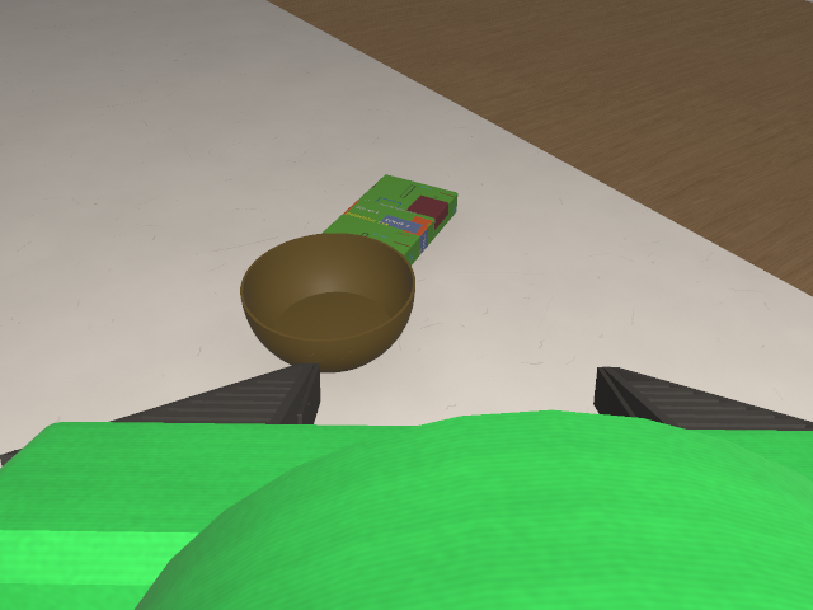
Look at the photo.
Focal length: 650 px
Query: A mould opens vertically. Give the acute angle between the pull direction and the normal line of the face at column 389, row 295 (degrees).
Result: 59°.
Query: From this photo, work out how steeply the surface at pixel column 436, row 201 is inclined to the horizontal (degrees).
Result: 0°.
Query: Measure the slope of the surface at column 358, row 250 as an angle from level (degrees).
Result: 82°.
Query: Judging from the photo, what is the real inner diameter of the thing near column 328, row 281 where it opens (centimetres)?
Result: 8 centimeters.
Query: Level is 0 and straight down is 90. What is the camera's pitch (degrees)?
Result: 40°.
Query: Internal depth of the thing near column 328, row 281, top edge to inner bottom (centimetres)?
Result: 3 centimeters.
